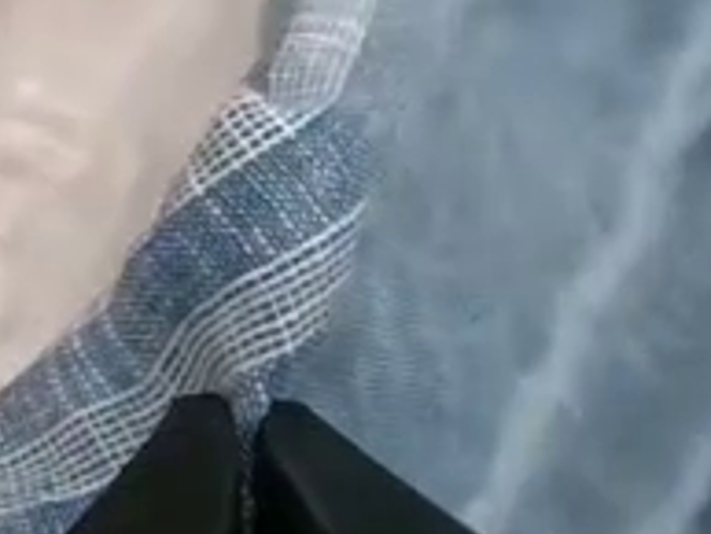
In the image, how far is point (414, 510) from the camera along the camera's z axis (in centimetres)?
8.4

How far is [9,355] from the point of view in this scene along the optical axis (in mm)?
282

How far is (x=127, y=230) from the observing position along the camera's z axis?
0.31m

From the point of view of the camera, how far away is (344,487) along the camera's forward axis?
0.284 ft

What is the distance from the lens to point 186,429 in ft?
0.32

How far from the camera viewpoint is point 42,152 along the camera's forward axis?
1.016 feet

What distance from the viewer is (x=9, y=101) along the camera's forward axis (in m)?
0.31
